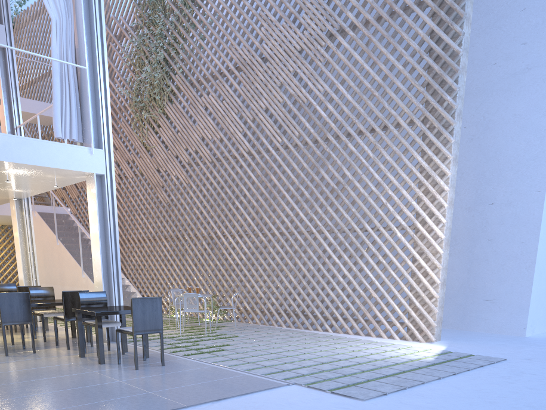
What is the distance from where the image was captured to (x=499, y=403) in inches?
82.2

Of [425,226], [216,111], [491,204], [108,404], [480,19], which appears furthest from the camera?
[216,111]

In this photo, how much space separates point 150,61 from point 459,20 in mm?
3535

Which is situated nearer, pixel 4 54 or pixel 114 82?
pixel 4 54

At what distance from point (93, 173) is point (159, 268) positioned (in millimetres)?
2526

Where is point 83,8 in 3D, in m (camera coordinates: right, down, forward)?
(-1.29, -1.24, 4.02)

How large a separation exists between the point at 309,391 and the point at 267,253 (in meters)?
2.84

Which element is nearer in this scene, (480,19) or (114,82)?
(480,19)

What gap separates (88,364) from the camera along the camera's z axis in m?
2.83

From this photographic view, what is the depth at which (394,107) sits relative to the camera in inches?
174

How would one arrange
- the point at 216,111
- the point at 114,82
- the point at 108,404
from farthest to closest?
the point at 114,82
the point at 216,111
the point at 108,404

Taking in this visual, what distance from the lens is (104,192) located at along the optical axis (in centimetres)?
387

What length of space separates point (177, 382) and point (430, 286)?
2.34m

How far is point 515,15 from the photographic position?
16.1ft

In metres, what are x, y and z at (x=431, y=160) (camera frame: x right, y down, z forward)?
(1.21, -0.30, 4.18)

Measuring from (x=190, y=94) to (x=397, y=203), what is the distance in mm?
2756

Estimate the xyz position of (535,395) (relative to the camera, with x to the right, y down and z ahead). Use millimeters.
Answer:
(1276, 874, 2246)

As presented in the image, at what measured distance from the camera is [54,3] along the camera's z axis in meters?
3.93

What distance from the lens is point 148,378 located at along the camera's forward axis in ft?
8.13

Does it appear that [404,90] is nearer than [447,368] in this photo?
No

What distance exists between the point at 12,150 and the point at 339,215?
354 centimetres

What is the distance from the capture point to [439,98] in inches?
165

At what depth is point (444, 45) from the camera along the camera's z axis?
4.23m
